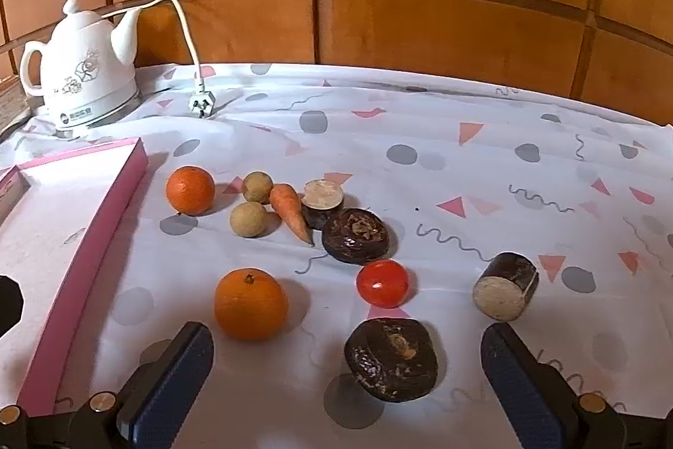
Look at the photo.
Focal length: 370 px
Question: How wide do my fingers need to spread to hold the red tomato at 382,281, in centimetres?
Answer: 3.0 centimetres.

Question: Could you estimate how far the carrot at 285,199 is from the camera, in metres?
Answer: 0.271 metres.

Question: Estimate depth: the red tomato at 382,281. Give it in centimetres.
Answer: 20.8 centimetres.

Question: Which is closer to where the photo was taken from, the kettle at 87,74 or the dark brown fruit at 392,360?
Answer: The dark brown fruit.

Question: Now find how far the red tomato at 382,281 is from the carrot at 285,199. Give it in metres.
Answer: 0.103 metres.

